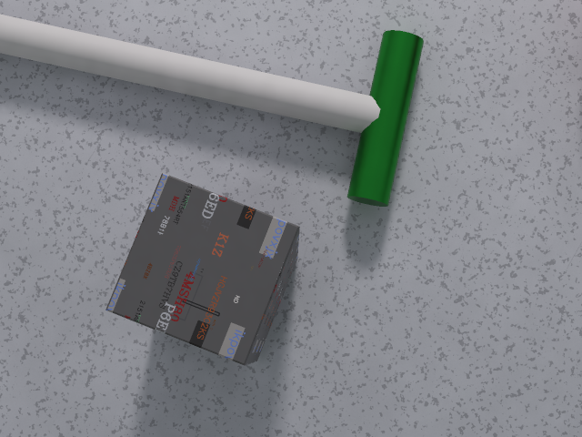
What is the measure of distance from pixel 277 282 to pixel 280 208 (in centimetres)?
20.5

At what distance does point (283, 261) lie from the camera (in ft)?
1.77

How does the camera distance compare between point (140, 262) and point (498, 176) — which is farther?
point (498, 176)

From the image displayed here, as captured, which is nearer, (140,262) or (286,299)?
(140,262)

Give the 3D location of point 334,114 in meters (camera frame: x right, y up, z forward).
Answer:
(0.027, 0.066, 0.725)

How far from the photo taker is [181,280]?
1.765 ft

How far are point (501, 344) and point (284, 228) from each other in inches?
9.75

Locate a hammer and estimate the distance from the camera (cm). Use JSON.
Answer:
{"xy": [252, 88], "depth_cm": 72.5}

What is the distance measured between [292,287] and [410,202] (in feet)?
0.31

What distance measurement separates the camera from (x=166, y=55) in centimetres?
72.9

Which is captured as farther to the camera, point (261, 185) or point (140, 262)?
point (261, 185)

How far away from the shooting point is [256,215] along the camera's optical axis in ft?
1.78

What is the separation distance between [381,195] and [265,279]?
0.648ft

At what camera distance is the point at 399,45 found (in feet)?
2.38

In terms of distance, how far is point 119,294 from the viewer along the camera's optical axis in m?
0.54

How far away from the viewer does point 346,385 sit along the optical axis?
0.73 meters

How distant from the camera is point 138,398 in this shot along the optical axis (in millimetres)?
728

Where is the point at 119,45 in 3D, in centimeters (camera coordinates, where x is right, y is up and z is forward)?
(-11.0, 11.0, 73.0)
